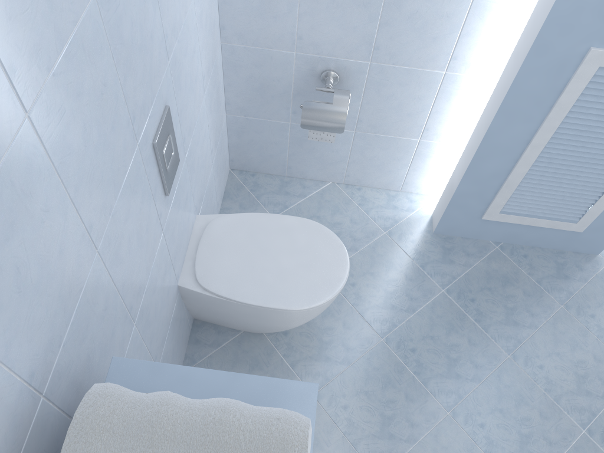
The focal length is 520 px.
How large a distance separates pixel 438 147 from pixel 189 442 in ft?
5.36

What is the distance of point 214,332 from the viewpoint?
1.90 m

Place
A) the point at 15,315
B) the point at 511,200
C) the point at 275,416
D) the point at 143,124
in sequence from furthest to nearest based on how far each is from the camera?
the point at 511,200 > the point at 143,124 > the point at 275,416 > the point at 15,315

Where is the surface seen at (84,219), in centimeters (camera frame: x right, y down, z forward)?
(-35, -1, 85)

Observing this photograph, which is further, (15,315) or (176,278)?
(176,278)

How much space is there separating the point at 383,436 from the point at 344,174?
3.47 ft

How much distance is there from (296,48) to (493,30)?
62 centimetres

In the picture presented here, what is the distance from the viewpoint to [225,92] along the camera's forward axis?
194 centimetres

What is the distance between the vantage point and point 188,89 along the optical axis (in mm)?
1403

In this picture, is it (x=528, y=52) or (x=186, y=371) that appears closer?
(x=186, y=371)

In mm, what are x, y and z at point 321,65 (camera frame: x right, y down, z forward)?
(67, -550, 1782)

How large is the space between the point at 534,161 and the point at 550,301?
24.5 inches

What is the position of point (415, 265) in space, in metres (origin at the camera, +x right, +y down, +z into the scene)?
(0.46, 0.16, 2.11)

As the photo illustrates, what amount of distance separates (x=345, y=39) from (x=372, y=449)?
4.39ft

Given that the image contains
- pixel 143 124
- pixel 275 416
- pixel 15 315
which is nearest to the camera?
pixel 15 315

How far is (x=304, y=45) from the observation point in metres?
1.72

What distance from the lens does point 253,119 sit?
6.68ft

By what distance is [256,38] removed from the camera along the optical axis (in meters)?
1.72

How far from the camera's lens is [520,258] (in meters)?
2.16

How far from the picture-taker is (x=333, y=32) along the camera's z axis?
1.67 metres

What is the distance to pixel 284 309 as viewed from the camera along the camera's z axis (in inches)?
61.2

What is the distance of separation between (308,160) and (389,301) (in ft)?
2.20

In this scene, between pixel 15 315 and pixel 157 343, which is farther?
pixel 157 343
